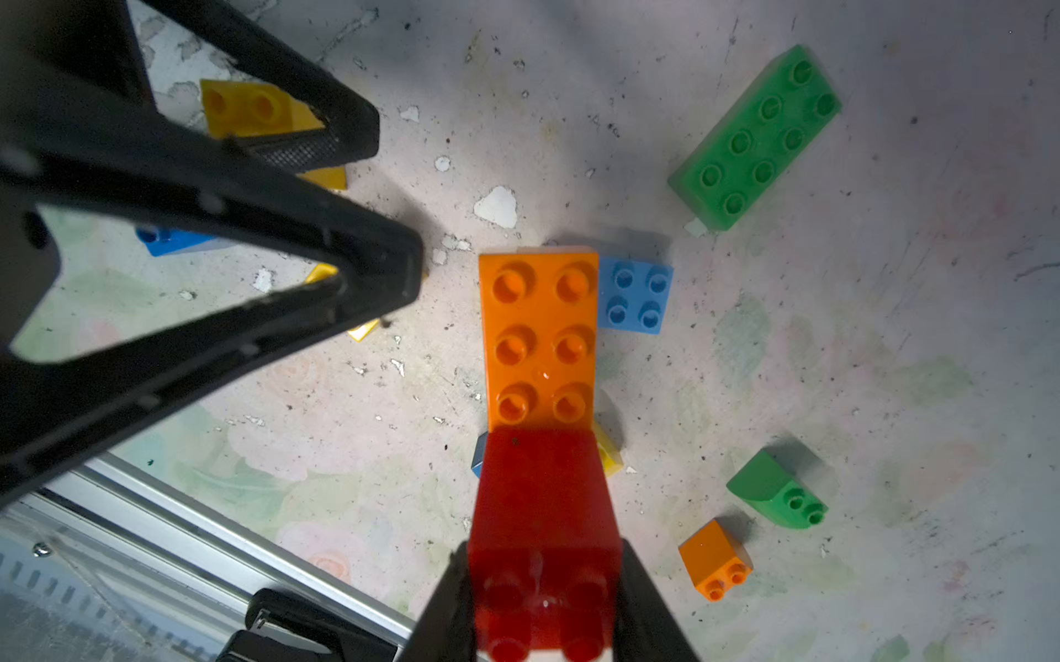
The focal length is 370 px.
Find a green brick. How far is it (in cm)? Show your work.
Pixel: (789, 102)
Edges: (728, 112), (788, 167)
Span in the image = sqrt((788 - 728)^2 + (167 - 112)^2) = 81 px
Physical span ≈ 3.4 cm
Distance = focal length * physical span / span in the image = 370 * 3.4 / 81 = 15.5 cm
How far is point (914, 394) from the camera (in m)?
0.22
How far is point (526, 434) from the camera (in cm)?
10.4
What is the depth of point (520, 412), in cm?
10.4
